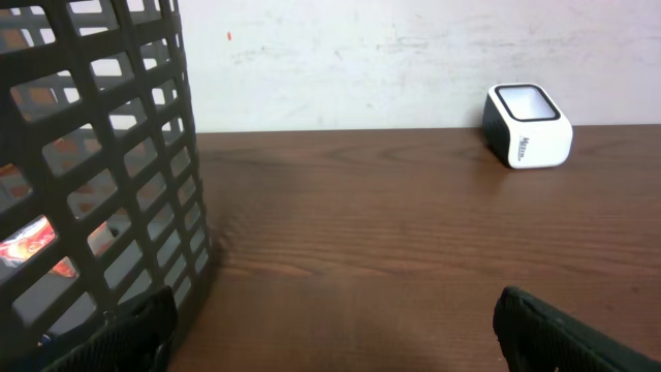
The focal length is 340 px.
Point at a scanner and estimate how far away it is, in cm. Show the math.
Position in the image: (529, 126)
Opposite edges: (481, 126), (571, 126)
Span in pixels = 571 − 481 = 90 px
True span ≈ 12.4 cm
Depth = focal length × true span ÷ span in pixels = 340 × 12.4 ÷ 90 = 46.8 cm
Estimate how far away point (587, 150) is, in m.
0.514
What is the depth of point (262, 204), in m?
0.426
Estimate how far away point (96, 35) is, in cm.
14.1
